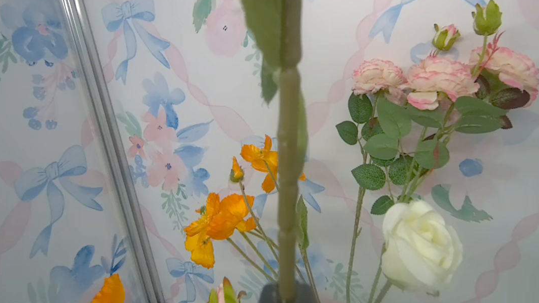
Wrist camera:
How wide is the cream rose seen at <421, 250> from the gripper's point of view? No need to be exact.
0.05 meters.
